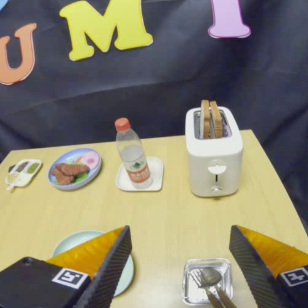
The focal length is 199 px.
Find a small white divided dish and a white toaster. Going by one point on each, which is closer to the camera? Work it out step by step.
Small white divided dish: at (24, 172), depth ~ 58.5 cm
White toaster: at (214, 156), depth ~ 39.7 cm
Comparison: 39.7 < 58.5
Closer to the camera: white toaster
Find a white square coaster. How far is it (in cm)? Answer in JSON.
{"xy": [156, 175], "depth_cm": 57.0}
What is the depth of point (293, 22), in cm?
53.7
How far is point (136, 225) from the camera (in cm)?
43.6
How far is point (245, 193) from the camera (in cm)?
48.6
